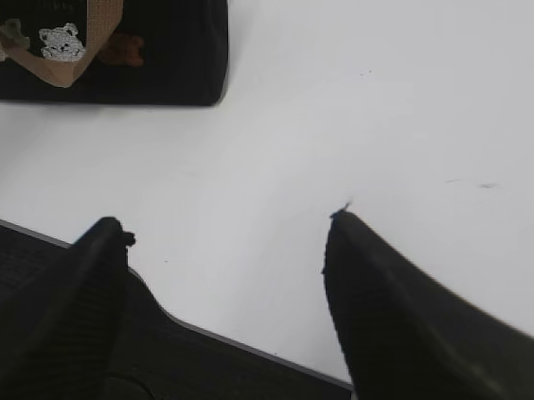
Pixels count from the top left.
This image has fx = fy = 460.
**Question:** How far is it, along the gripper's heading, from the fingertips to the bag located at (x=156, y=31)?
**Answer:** around 27.3 cm

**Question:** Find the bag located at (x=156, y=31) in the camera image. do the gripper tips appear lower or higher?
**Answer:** lower

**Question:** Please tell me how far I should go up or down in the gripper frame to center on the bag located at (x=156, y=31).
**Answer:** up: 1.1 cm

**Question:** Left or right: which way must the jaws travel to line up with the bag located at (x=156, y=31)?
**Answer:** left

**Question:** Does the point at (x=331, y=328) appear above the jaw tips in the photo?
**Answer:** no

